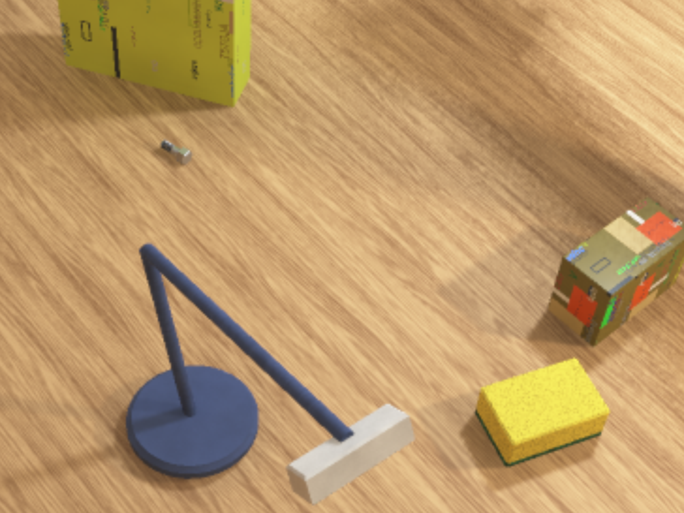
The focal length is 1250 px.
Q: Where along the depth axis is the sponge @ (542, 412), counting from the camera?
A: approximately 111.9 cm
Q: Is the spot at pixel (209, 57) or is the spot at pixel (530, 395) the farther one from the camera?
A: the spot at pixel (209, 57)
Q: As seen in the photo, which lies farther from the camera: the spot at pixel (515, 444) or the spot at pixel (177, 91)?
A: the spot at pixel (177, 91)
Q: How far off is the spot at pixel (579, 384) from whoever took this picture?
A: approximately 114.2 cm
